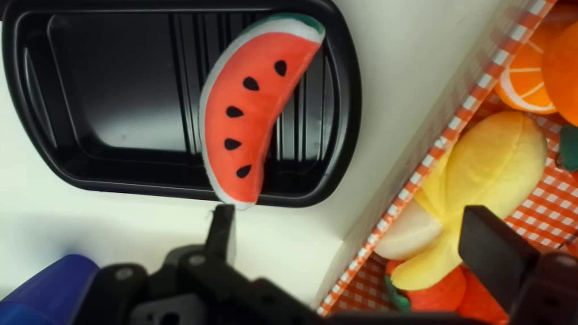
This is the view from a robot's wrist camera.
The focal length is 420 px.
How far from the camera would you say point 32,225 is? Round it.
41 cm
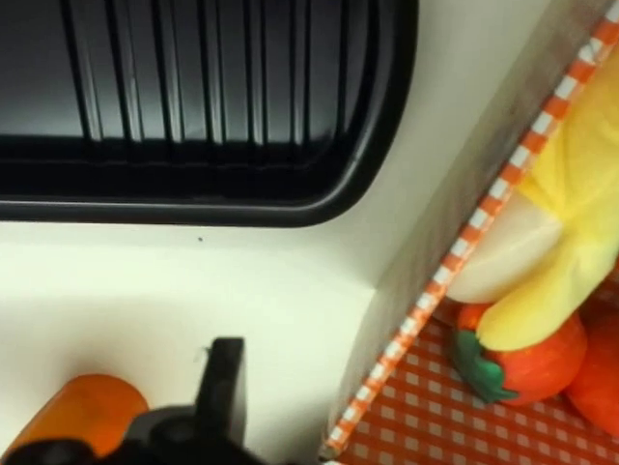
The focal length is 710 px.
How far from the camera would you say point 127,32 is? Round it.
28 cm
